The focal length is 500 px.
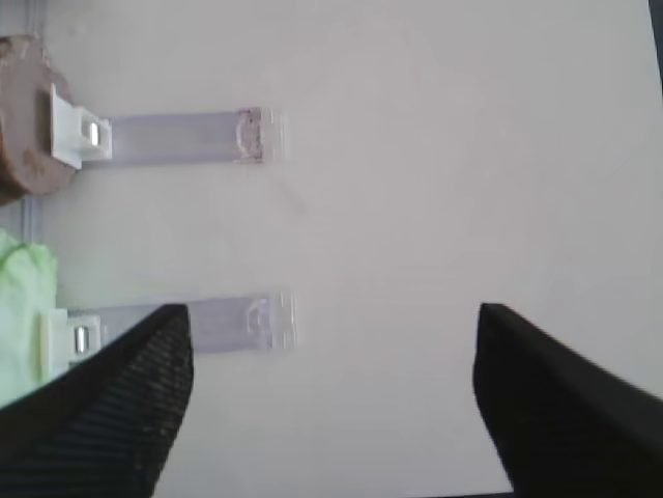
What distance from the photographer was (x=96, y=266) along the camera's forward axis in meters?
0.334

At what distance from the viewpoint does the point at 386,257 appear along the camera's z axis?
0.343 meters

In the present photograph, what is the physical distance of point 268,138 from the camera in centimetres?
35.0

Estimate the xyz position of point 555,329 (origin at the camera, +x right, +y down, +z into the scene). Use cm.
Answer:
(14.9, 6.5, 34.3)

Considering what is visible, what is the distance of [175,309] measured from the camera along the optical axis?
0.114m

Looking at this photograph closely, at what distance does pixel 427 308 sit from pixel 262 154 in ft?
0.504

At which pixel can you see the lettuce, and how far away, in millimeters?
(20, 301), 261 millimeters

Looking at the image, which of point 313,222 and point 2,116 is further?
point 313,222

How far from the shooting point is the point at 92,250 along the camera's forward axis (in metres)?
0.336

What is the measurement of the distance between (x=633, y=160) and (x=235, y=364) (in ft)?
1.014

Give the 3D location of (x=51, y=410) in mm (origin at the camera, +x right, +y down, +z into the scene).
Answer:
(-41, 26, 74)

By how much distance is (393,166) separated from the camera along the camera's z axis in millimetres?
351

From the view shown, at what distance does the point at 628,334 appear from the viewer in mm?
344

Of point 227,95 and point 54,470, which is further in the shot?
point 227,95

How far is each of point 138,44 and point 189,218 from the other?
128 mm

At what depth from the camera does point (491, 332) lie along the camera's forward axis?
0.359 feet

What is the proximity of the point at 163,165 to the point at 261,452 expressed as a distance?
19.9cm
